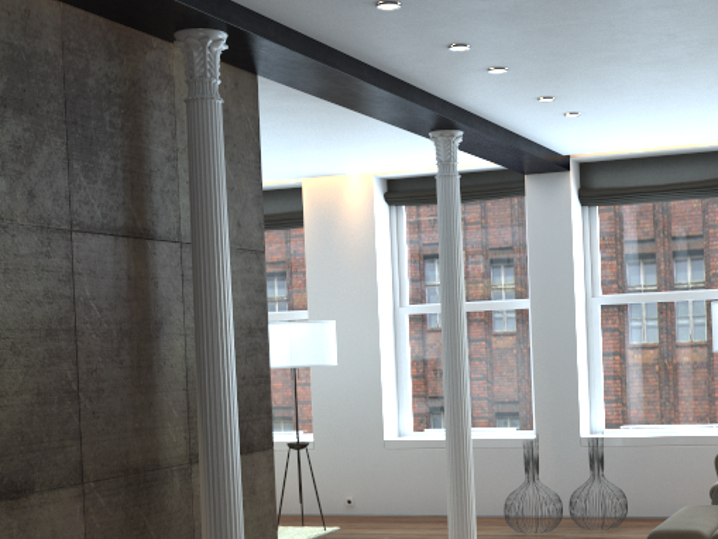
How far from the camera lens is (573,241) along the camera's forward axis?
1033 centimetres

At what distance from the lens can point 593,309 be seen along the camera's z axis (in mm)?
10557

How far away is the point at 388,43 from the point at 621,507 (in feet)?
15.7

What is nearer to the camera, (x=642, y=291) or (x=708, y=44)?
(x=708, y=44)

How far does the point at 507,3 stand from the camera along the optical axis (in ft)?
18.4

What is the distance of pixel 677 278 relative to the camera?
33.8 ft

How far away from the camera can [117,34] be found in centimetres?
552

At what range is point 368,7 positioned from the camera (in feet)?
18.6

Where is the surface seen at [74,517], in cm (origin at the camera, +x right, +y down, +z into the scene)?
(-111, 98, 501)

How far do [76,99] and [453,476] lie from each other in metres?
3.95

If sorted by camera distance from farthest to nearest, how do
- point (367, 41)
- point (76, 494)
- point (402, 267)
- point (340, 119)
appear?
point (402, 267)
point (340, 119)
point (367, 41)
point (76, 494)

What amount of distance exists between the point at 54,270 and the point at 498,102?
3667mm

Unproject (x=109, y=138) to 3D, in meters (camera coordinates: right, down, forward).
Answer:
(-1.03, -0.54, 5.41)

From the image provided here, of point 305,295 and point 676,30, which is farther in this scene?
point 305,295

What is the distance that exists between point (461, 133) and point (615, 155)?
2.43m

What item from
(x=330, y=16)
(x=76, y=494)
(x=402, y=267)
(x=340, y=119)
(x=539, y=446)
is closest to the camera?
(x=76, y=494)

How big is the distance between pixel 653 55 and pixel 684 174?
12.3 feet

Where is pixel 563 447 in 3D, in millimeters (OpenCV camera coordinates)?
(1705, 1488, 10285)

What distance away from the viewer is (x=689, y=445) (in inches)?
387

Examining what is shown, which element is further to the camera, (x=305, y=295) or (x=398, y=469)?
(x=305, y=295)

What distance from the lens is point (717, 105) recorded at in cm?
812

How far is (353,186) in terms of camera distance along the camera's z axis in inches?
441

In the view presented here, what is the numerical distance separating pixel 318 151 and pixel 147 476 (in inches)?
182
